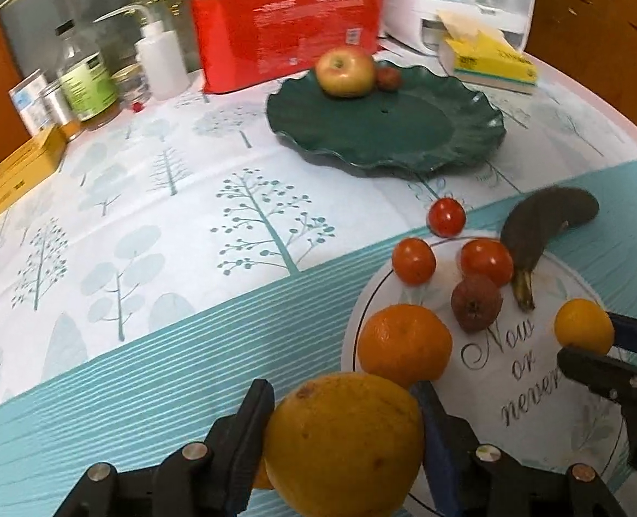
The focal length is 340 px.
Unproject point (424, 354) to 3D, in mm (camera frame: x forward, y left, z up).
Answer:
(142, -48, -43)

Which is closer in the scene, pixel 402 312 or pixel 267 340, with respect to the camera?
pixel 402 312

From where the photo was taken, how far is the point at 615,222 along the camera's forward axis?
0.762ft

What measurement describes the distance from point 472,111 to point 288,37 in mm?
253

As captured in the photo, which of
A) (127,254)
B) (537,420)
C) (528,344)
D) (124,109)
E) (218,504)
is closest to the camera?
(218,504)

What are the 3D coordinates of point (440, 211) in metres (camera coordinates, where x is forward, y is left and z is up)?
(0.214, -0.081, 0.033)

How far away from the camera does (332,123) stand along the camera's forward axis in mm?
321

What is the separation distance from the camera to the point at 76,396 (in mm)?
171

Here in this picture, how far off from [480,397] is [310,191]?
7.60 inches

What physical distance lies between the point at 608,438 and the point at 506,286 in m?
0.13

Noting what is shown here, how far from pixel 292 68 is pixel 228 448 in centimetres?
47.4

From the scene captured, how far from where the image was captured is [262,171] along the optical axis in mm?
287

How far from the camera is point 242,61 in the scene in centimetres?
37.7

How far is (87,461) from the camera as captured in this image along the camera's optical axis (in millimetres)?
144

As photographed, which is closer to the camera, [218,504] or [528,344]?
[218,504]

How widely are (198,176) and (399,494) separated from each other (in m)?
0.29

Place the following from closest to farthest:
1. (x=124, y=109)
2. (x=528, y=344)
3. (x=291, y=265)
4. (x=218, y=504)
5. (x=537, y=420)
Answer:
(x=218, y=504), (x=537, y=420), (x=528, y=344), (x=291, y=265), (x=124, y=109)

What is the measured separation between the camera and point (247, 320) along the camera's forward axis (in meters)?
0.20

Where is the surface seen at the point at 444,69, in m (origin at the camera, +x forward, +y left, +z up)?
(0.438, -0.187, 0.302)

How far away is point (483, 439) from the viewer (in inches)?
5.60

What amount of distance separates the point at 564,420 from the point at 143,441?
248 mm

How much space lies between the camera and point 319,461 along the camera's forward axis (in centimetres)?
7.8

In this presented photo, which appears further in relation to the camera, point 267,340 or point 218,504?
point 267,340
